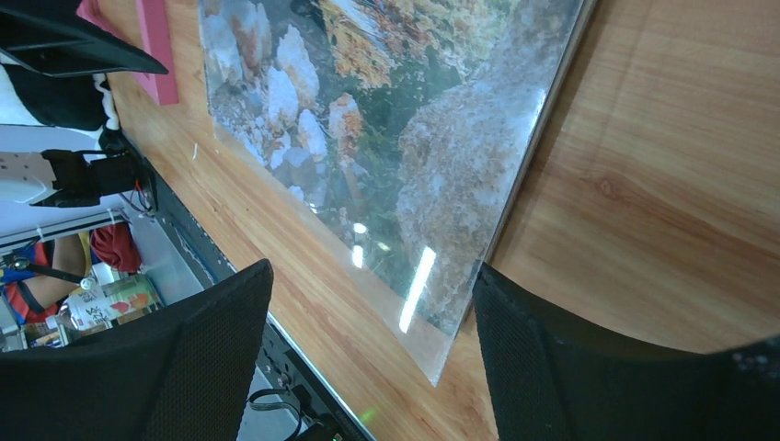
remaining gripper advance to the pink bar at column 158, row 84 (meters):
0.28
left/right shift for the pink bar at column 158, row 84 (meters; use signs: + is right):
-0.23
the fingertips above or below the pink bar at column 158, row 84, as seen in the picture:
below
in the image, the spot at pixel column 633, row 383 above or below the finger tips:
below
